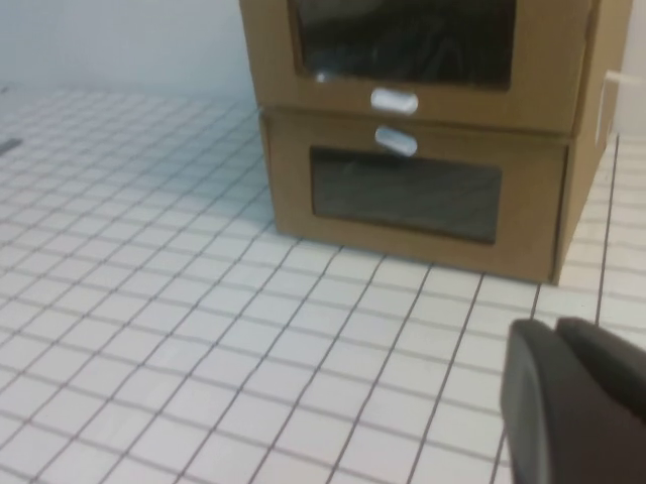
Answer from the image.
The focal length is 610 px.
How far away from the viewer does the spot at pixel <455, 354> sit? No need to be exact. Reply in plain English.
The camera sees the spot at pixel <455, 354> at a depth of 18 inches.
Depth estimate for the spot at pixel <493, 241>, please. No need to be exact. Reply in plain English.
The distance from the camera to the spot at pixel <493, 241> is 21 inches.
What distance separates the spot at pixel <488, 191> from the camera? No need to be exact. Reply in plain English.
The estimated depth of the spot at pixel <488, 191> from the camera is 20 inches.
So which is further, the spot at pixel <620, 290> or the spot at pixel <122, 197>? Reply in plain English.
Given the spot at pixel <620, 290> and the spot at pixel <122, 197>, the farther one from the lens is the spot at pixel <122, 197>.
